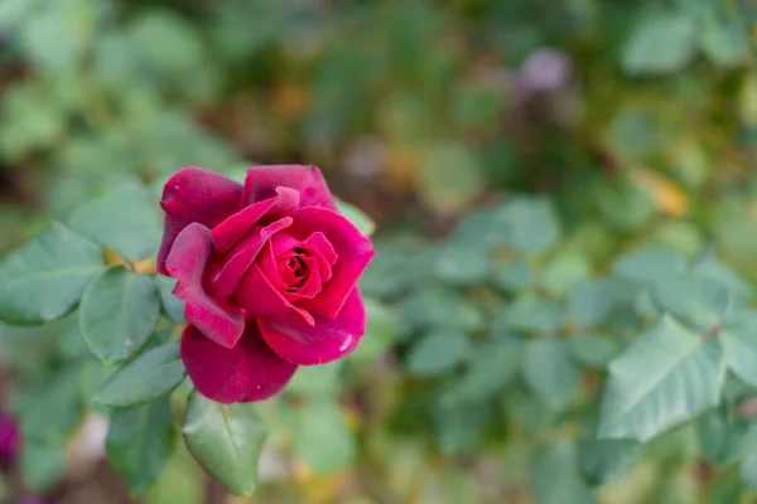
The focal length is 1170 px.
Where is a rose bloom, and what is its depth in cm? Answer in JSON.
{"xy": [261, 276], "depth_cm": 40.6}
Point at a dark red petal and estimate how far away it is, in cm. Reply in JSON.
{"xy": [194, 291], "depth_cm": 40.4}
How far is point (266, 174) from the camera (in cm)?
43.2
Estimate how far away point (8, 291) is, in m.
0.470
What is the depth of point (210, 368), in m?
0.422
